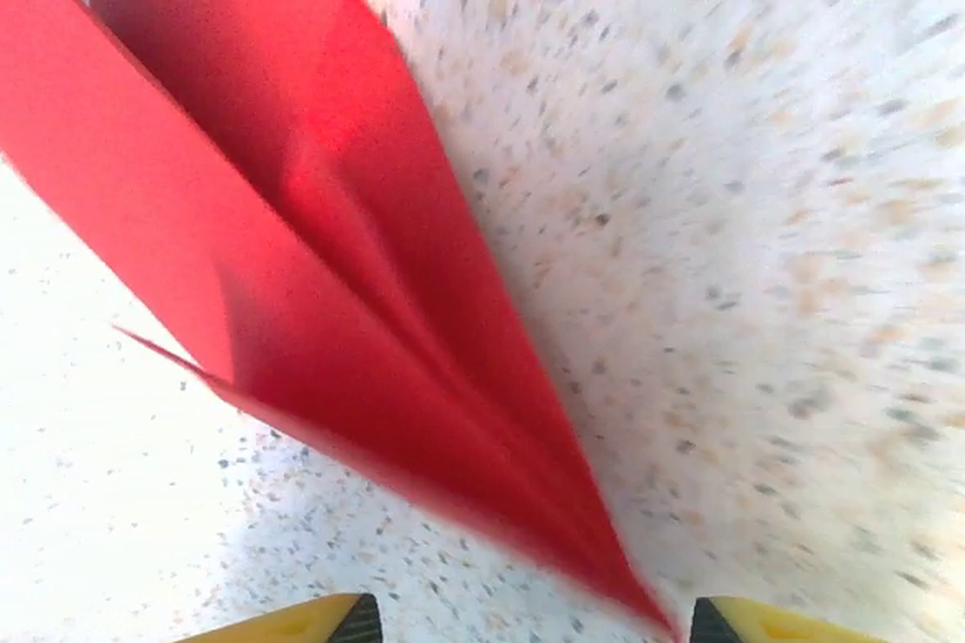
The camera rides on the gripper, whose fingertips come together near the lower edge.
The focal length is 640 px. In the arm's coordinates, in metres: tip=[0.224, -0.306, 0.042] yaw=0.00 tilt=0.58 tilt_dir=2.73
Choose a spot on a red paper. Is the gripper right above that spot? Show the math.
Red paper: at (238, 151)
Where the gripper would land: (624, 537)
Error right in the image ~ -0.087 m
Error up in the image ~ 0.073 m
Image right, in the arm's axes = (cos(yaw), sin(yaw)) = (cos(0.00), sin(0.00)) = (1.000, 0.000)
Image up, in the arm's axes = (-sin(yaw), cos(yaw)) = (0.000, 1.000)
Move = error right * image right + error up * image up = -0.087 * (1.000, 0.000) + 0.073 * (0.000, 1.000) = (-0.087, 0.073) m
Goal = tip + move = (0.224, -0.306) + (-0.087, 0.073) = (0.137, -0.233) m
Length of the move = sqrt((-0.087)**2 + 0.073**2) = 0.114 m
Lined up (within 0.02 m)? 0.114 >= 0.02, so no
